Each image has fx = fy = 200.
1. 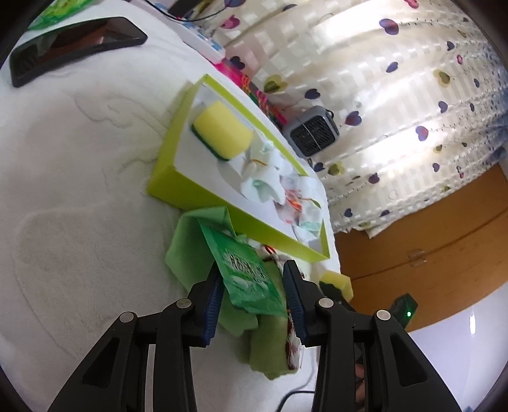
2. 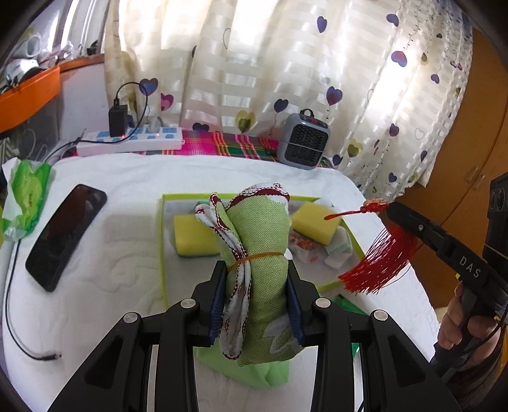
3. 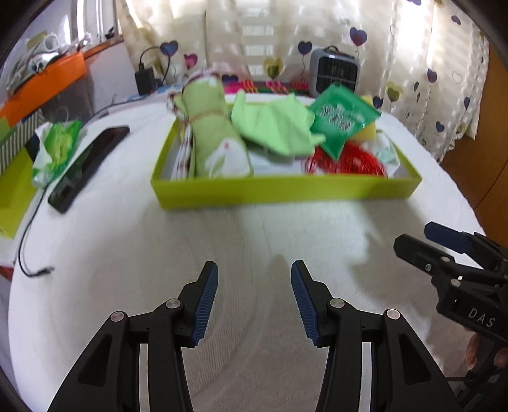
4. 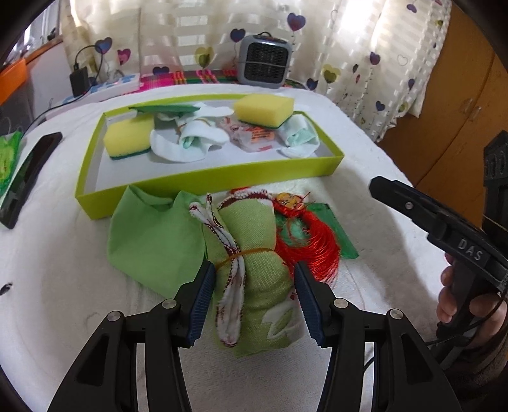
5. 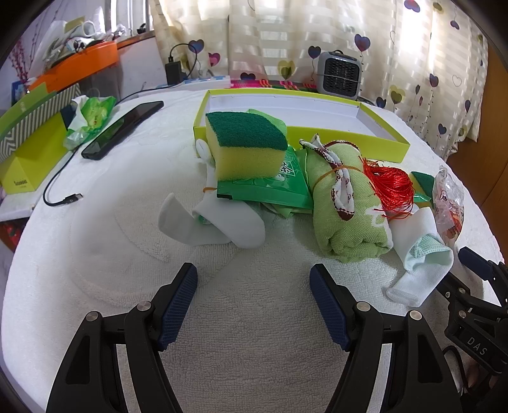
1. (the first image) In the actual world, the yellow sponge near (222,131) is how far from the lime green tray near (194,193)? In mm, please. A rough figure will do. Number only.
81
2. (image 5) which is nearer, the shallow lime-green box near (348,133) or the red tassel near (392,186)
red tassel
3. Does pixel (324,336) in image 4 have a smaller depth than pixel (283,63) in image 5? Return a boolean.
True
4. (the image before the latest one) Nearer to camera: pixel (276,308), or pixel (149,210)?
pixel (276,308)
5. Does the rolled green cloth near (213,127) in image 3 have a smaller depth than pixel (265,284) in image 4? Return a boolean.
False
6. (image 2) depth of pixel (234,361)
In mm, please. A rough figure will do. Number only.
145
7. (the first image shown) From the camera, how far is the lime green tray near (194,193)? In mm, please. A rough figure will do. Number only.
122
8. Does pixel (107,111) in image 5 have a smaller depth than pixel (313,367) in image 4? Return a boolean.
False
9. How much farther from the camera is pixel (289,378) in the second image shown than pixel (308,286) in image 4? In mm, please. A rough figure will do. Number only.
61
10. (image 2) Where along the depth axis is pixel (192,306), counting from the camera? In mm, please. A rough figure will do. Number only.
75
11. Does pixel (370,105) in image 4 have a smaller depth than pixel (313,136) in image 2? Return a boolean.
False
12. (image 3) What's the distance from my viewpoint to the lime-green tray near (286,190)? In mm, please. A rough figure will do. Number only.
156
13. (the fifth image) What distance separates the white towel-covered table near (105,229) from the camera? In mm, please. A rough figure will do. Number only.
135
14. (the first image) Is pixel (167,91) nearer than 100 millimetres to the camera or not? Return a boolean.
False
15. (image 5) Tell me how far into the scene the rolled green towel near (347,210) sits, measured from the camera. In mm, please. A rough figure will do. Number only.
96
